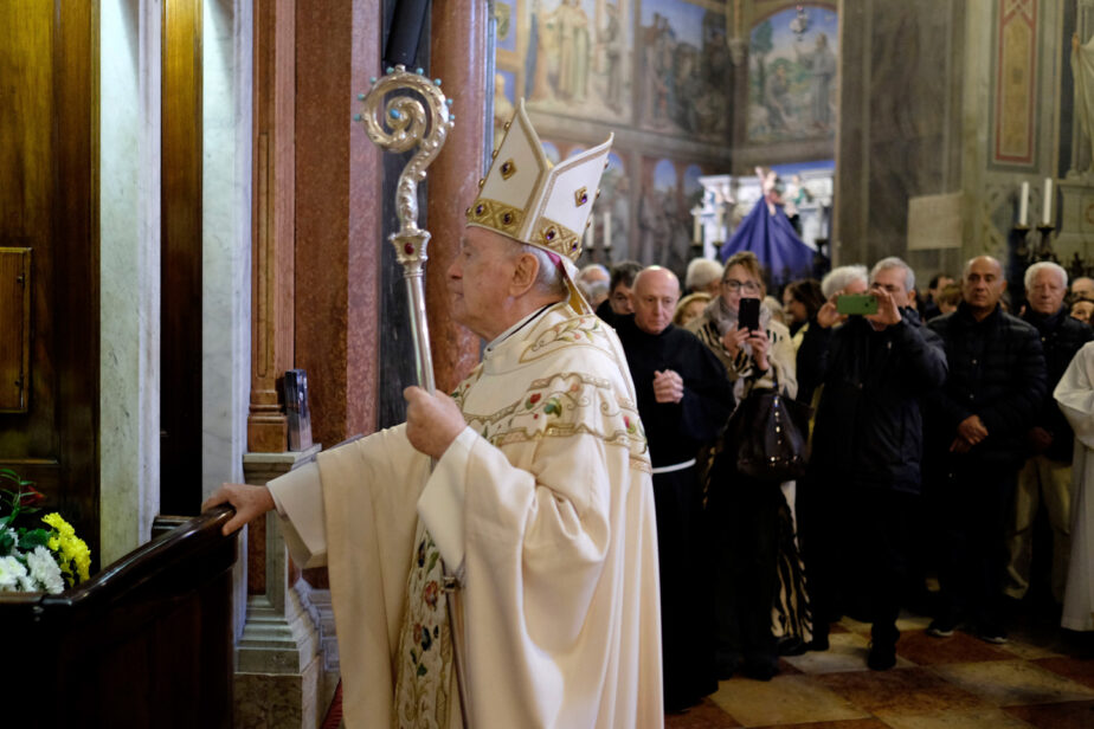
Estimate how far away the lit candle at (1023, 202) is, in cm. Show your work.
Edge pixels: (1024, 181), (1022, 228)
Actual size ≈ 40.3 cm
Size in the image = √((1024 − 1022)² + (228 − 181)²) = 47 px
Focal length ≈ 1070 px
Depth = focal length × actual size / size in the image = 1070 × 40.3 / 47 = 917.5 cm
